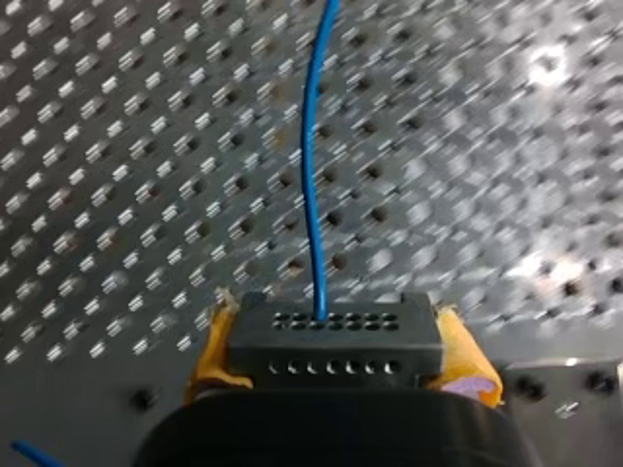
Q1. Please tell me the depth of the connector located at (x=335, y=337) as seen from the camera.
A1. Approx. 10.9 cm

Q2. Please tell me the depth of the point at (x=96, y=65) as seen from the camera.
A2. Approx. 26.9 cm

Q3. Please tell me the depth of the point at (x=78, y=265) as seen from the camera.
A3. Approx. 26.8 cm

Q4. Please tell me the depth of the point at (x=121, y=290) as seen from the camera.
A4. Approx. 26.6 cm

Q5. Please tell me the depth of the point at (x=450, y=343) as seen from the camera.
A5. Approx. 11.7 cm

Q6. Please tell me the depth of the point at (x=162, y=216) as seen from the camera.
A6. Approx. 26.5 cm

